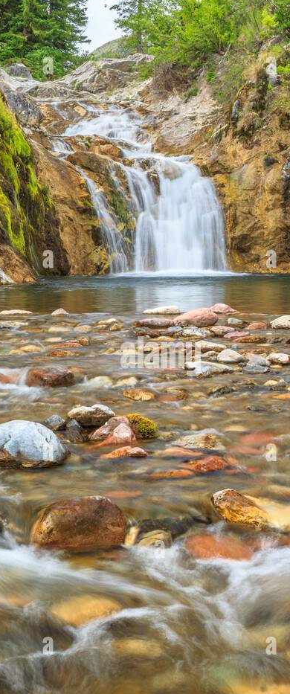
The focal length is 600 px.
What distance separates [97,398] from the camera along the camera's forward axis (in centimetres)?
447

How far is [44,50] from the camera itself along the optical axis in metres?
38.5

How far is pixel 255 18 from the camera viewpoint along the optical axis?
2583cm

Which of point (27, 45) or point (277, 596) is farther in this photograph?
point (27, 45)

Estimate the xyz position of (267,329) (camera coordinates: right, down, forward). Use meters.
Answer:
(1.59, -0.22, 7.72)

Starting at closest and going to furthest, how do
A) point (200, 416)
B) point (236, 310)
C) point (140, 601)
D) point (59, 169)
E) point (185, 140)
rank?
point (140, 601)
point (200, 416)
point (236, 310)
point (59, 169)
point (185, 140)

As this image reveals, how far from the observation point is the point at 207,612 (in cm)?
199

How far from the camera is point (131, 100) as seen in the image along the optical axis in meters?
36.1

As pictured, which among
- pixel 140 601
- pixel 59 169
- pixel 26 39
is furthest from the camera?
pixel 26 39

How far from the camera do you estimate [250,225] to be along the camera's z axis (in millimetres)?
22221

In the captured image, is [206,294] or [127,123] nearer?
[206,294]

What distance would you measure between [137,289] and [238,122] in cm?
1236

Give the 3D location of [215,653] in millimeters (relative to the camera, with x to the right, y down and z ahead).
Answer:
(219, 955, 1784)

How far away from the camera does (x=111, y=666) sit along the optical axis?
1.71 m

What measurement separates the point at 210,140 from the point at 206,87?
7.80m

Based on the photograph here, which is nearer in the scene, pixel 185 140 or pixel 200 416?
pixel 200 416

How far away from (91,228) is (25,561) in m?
18.4

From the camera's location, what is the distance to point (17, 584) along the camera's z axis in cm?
214

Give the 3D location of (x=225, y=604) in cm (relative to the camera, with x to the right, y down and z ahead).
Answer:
(29, 91, 204)

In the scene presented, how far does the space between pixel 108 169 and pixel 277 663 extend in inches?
851

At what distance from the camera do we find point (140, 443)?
11.6 feet

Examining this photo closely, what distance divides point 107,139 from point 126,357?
70.0ft

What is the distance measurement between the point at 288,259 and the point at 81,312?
1399cm
